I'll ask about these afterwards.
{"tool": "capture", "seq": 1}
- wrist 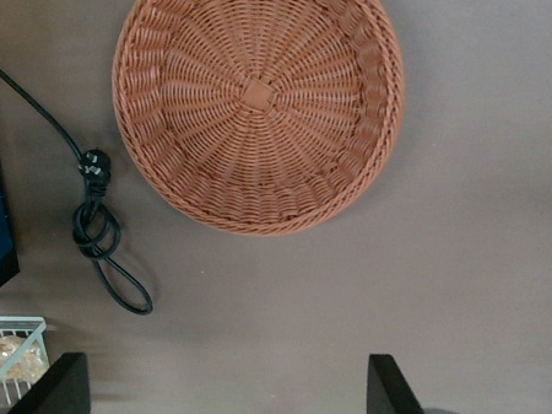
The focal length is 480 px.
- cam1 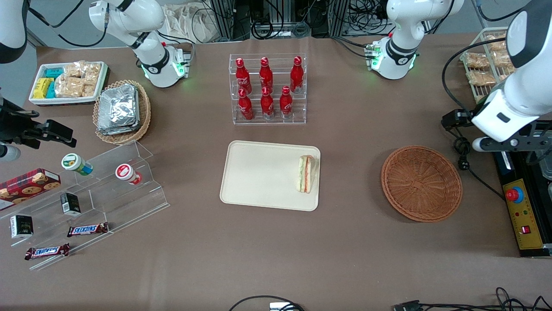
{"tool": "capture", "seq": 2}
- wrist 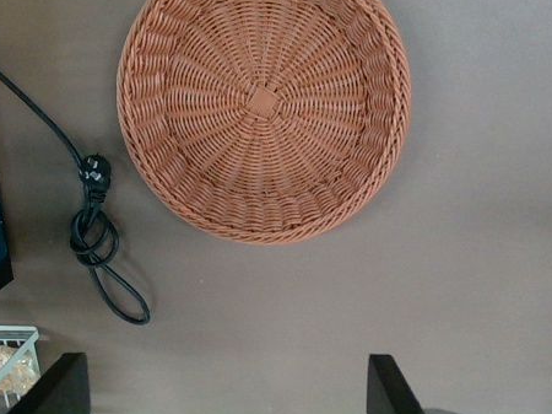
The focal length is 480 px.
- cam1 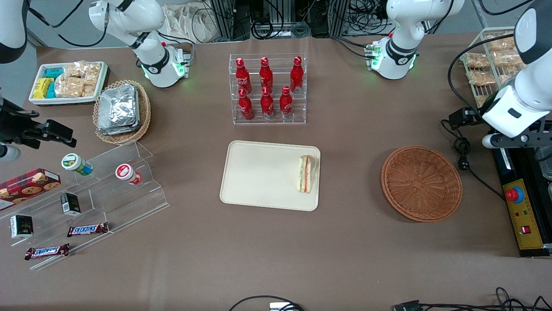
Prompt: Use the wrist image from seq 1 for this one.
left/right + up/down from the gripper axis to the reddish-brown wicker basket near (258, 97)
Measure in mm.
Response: right 5; up 112

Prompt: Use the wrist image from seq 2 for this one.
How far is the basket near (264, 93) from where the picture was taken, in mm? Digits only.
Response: 505

